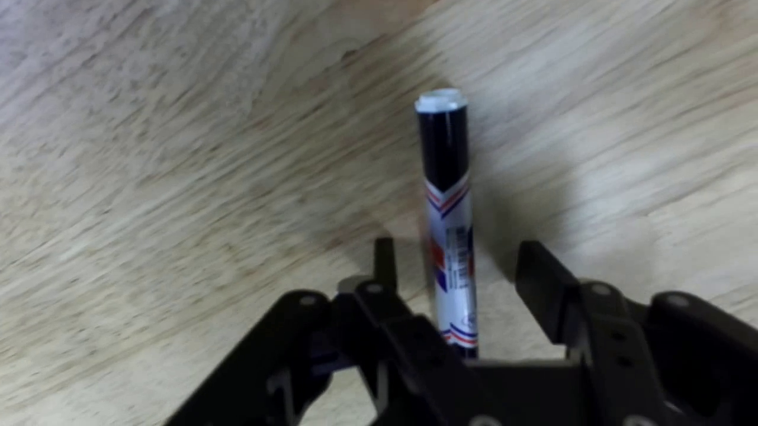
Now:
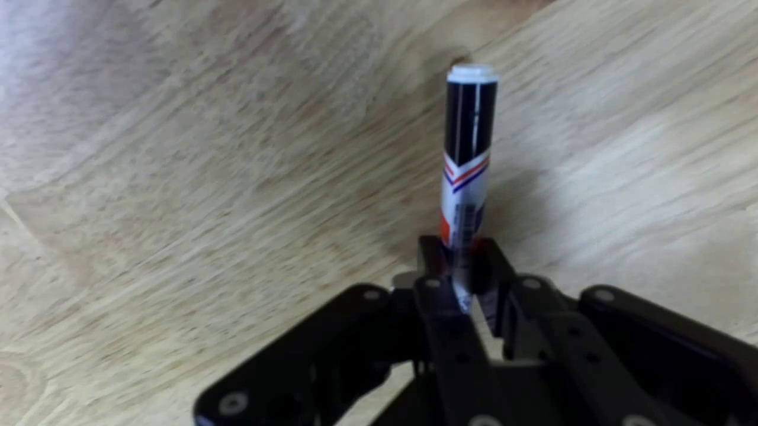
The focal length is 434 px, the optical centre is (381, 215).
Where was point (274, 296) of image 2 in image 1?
[168, 298]
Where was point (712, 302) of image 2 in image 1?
hidden
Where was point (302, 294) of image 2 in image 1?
[198, 296]
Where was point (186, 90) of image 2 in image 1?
[46, 75]
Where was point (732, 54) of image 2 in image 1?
[634, 59]
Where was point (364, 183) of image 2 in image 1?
[256, 182]
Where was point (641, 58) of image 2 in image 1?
[543, 59]
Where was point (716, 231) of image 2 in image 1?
[618, 238]
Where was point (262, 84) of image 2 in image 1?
[134, 71]
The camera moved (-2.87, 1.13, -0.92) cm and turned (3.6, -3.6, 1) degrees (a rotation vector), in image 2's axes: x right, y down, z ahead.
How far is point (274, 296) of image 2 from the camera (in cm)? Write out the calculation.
In image 1: (168, 298)
Lens distortion: small
Without the rotation = (168, 298) rotated by (-3.6, 3.6, -1) degrees = (200, 327)
Shift in x = 200 - 274 = -74 px
Pixels from centre = 200 - 381 = -181 px
Depth = (focal length · move right - pixels from centre · move ahead) / shift = (434 · (-2.87) - (-181) · (-0.92)) / (-74) = (-1245.58 - 166.52) / (-74) = -1412.1 / (-74) = 19.1 cm
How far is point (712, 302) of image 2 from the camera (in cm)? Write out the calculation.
In image 1: hidden, so can't triangulate
Depth ≈ 18.1 cm
